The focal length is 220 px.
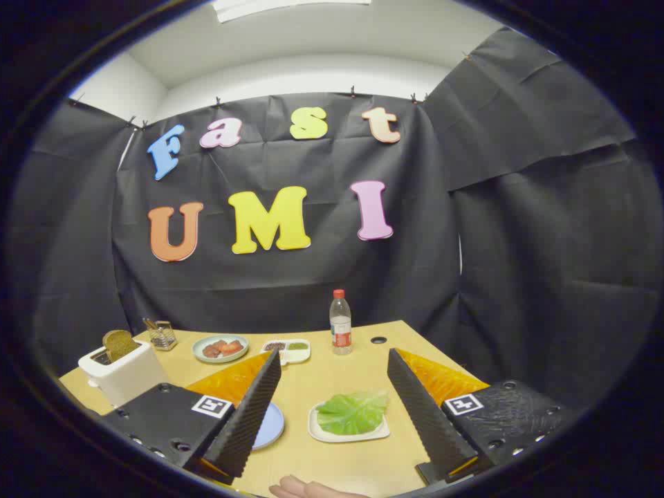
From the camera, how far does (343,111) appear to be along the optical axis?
1.023m

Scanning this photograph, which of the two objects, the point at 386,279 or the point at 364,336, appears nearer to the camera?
the point at 364,336

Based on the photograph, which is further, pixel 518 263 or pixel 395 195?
pixel 395 195

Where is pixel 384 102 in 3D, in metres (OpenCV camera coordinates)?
(0.308, -1.022, 1.034)

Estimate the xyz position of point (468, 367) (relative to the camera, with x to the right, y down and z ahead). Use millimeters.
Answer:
(703, 706, 826)

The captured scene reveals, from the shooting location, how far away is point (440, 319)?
3.172 ft

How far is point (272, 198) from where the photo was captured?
3.141 ft

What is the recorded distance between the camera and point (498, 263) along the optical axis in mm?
735

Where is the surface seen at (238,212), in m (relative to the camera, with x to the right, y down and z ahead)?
(-0.425, -0.189, 0.935)

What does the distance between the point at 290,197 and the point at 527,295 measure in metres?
1.108

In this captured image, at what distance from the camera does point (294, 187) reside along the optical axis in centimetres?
97.2

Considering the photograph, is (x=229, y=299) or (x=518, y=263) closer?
(x=518, y=263)

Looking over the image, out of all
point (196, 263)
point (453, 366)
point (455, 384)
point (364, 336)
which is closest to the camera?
point (455, 384)

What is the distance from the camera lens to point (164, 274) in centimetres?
84.3

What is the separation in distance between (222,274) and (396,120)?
1301 mm

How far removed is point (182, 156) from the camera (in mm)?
902

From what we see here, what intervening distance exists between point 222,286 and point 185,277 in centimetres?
20.1

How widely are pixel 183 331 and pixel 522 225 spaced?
1488mm

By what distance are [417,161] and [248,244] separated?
0.947 metres

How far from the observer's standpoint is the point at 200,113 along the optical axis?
91.7cm

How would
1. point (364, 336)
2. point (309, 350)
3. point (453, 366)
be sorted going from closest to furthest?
1. point (453, 366)
2. point (309, 350)
3. point (364, 336)

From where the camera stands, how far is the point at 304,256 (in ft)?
3.123

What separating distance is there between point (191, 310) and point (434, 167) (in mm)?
1446
